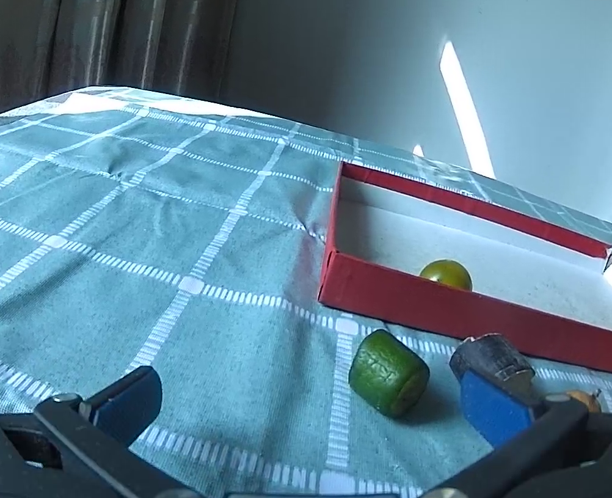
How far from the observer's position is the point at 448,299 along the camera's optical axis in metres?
0.24

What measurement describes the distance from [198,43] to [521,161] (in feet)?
3.13

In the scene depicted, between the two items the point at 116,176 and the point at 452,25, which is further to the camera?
the point at 452,25

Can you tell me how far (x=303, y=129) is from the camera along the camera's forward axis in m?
0.65

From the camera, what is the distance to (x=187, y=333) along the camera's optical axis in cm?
21.0

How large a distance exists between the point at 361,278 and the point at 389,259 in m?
0.09

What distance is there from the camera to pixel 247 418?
0.17 m

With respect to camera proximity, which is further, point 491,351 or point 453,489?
point 491,351

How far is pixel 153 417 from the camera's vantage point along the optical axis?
0.407 feet

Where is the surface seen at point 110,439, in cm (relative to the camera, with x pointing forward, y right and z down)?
(7.6, -3.8, 3.6)

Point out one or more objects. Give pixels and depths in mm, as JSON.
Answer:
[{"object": "teal checked cloth", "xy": [81, 240], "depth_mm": 255}]

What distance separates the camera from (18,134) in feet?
1.26

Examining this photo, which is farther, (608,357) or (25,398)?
(608,357)

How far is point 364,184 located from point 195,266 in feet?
0.66

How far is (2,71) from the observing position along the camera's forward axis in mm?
692

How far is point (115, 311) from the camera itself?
209mm

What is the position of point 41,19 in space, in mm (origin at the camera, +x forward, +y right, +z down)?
(679, -504, -438)

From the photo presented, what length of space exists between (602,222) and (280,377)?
0.72 meters
